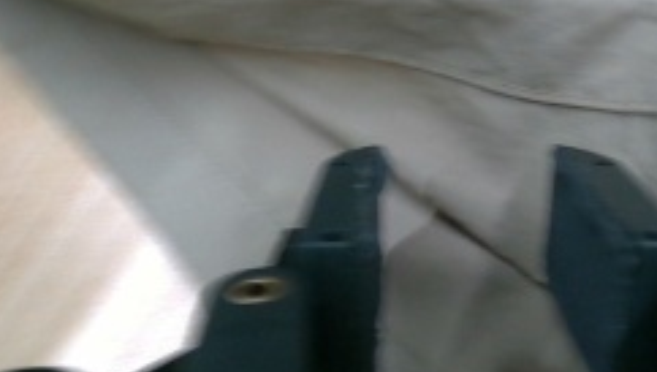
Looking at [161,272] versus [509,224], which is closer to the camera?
[509,224]

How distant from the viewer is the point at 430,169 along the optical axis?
0.107 metres

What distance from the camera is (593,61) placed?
0.111m

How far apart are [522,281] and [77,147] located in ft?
0.326

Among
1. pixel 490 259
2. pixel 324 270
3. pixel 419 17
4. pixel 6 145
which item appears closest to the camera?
pixel 324 270

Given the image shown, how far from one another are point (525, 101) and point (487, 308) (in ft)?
0.140

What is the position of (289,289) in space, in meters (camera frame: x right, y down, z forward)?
(-0.005, 0.013, 0.074)

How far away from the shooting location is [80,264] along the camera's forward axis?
13.3 cm

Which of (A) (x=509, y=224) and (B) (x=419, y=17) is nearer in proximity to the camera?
(A) (x=509, y=224)

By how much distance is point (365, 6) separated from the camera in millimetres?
121

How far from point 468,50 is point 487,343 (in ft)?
0.195

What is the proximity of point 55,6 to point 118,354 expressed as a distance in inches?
3.10

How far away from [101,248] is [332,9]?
0.070 meters

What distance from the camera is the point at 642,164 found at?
0.333 ft

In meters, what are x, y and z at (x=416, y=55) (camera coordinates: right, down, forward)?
(0.018, -0.027, 0.121)

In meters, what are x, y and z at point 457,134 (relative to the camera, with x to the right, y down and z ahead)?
(0.025, -0.010, 0.111)

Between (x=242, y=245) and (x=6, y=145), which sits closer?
(x=242, y=245)

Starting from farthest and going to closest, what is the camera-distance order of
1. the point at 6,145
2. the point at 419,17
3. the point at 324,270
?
the point at 6,145 > the point at 419,17 > the point at 324,270

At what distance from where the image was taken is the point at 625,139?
0.342 feet

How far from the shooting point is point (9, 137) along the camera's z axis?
0.488 ft

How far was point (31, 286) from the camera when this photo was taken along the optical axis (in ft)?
0.437

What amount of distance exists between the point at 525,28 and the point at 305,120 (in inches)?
1.88

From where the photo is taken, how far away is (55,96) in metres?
0.140
